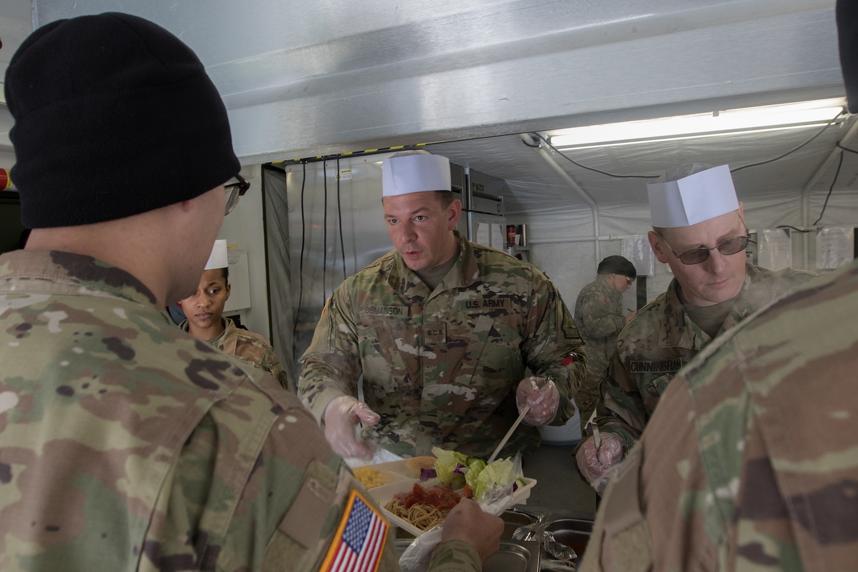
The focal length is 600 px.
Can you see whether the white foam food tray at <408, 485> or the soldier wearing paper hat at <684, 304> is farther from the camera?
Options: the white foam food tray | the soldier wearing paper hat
the soldier wearing paper hat
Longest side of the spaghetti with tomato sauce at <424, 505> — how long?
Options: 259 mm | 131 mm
131 mm
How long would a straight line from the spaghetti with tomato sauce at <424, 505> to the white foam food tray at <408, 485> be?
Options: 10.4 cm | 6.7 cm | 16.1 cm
10.4 cm
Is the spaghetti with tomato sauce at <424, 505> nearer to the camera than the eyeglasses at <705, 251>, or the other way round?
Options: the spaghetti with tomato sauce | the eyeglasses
the spaghetti with tomato sauce
